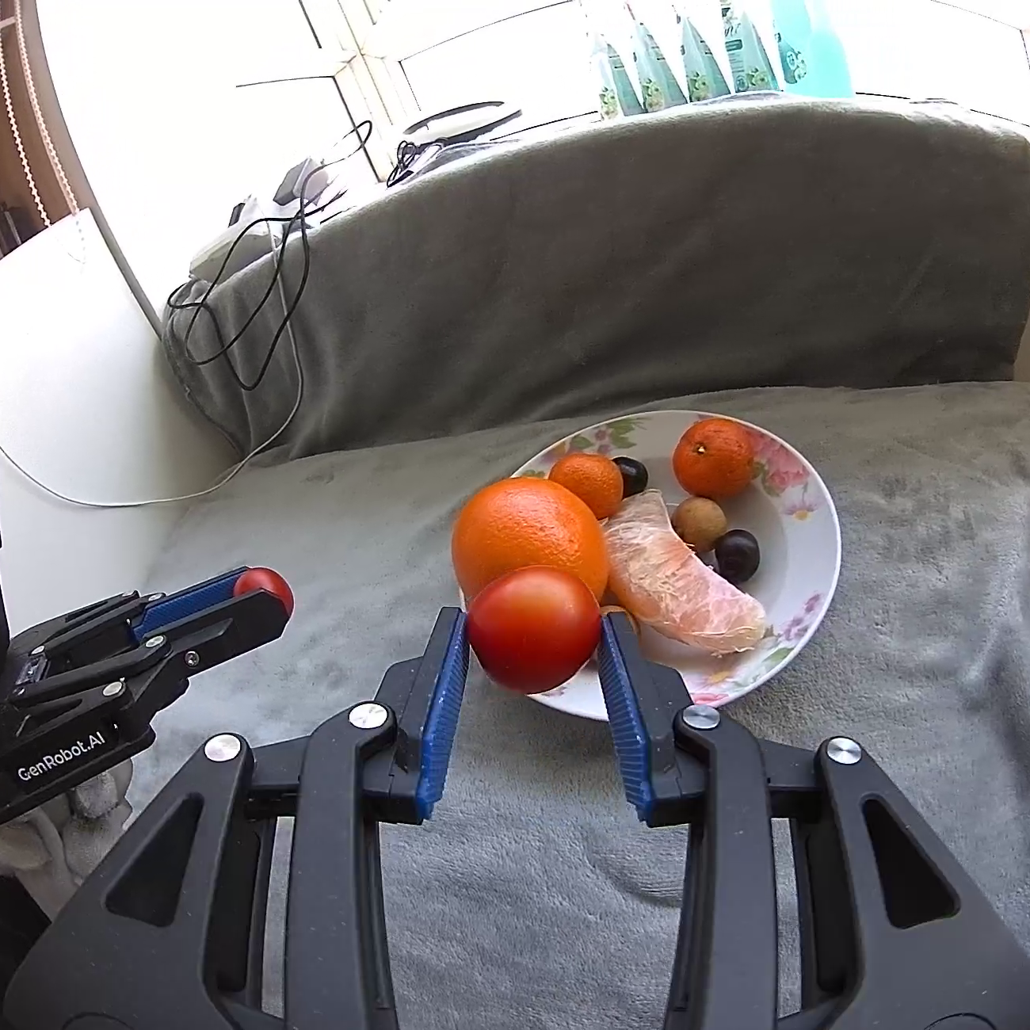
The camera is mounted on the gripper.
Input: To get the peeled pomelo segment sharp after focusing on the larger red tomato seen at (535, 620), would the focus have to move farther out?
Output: Yes.
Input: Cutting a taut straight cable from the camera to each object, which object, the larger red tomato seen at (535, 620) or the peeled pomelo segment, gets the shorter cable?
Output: The larger red tomato.
